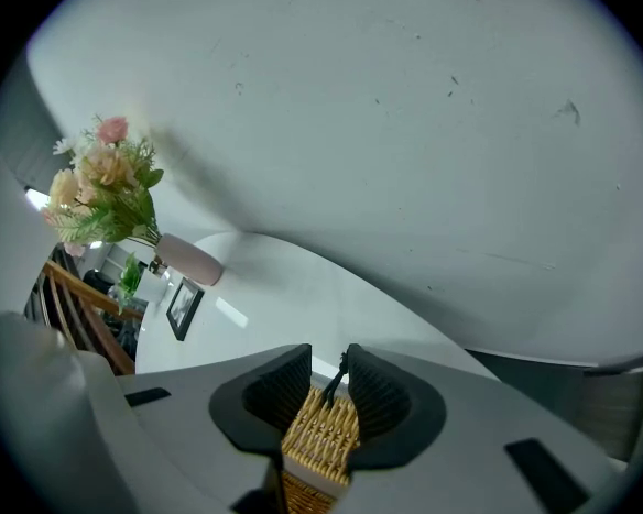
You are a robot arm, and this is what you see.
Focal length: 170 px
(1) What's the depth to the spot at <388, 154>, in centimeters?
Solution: 9.3 cm.
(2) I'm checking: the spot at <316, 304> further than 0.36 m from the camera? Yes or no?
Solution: No.
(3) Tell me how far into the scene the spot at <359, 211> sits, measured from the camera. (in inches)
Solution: 6.0 in.
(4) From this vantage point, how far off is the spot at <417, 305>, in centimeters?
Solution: 26.7 cm.
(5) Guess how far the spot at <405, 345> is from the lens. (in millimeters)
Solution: 120 mm.
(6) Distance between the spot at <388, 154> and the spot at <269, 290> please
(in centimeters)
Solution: 21.0 cm.
